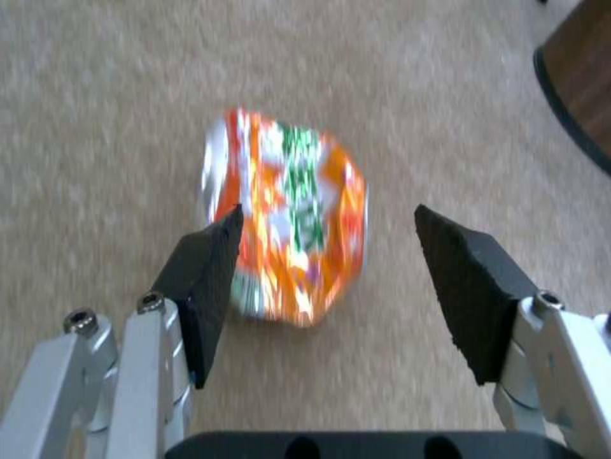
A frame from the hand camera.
camera to pixel [286, 230] distance pls
Tell me briefly.
Answer: It's about 0.195 m away.
Ranking pixel [573, 410] and pixel [230, 243] by distance from the camera, which comes out farther? Tell me briefly.
Answer: Pixel [230, 243] sits farther back.
Under 0.2 m from the camera, pixel [503, 133]? Reply YES or NO.
Answer: NO
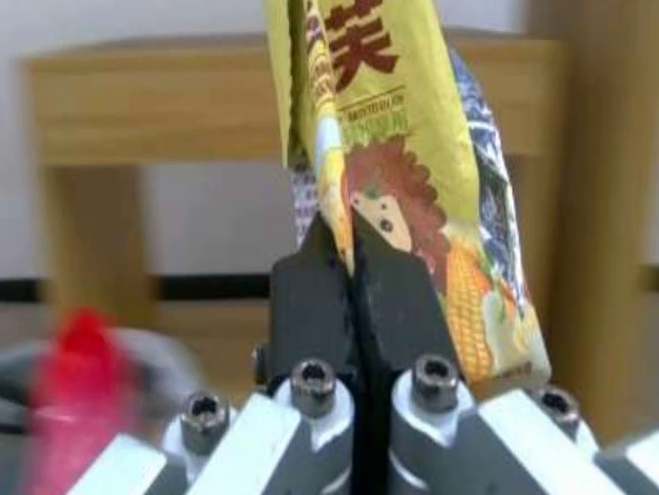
camera to pixel [402, 112] distance pls
Tell me briefly.
Answer: It's about 0.157 m away.
Ranking pixel [18, 200] and pixel [213, 92] by distance from the camera, which comes out farther? Tell me briefly.
Answer: Pixel [18, 200] sits farther back.
Under 0.33 m from the camera, pixel [323, 147]? Reply YES or NO.
Answer: YES
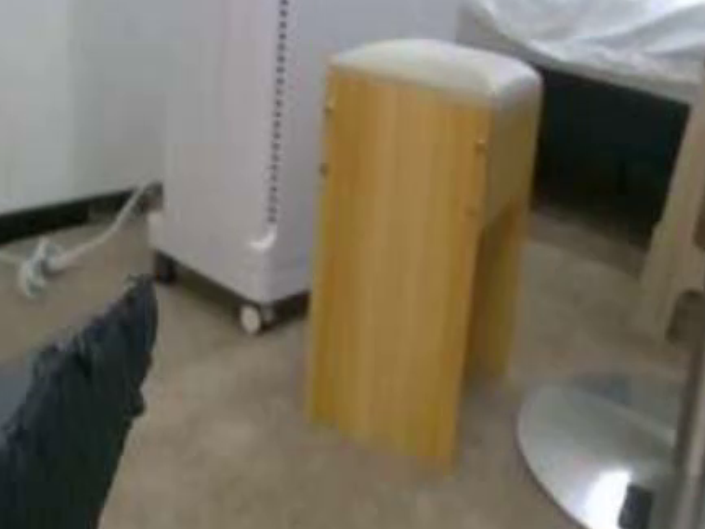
camera to pixel [90, 199] distance pls
Tell me briefly.
Answer: It's about 1.835 m away.
Ranking pixel [51, 33] and pixel [339, 2] by distance from the camera, which comes out farther? Tell me briefly.
Answer: Pixel [51, 33] sits farther back.
Under 0.9 m from the camera, pixel [352, 414]? Reply YES or NO.
Answer: NO
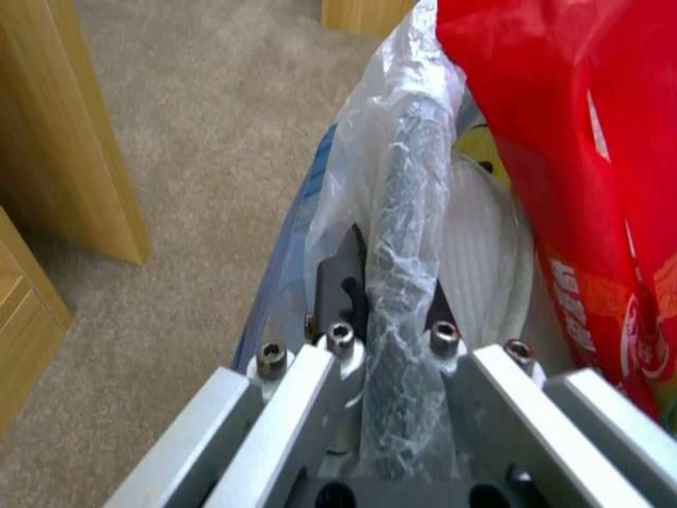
camera to pixel [583, 215] distance pls
Tell me briefly.
Answer: It's about 0.107 m away.
Ranking pixel [465, 71] and pixel [51, 360] by distance from the camera, which comes out farther? Tell me briefly.
Answer: Pixel [51, 360] sits farther back.
Under 0.22 m from the camera, pixel [70, 410]? Reply YES or NO.
Answer: NO
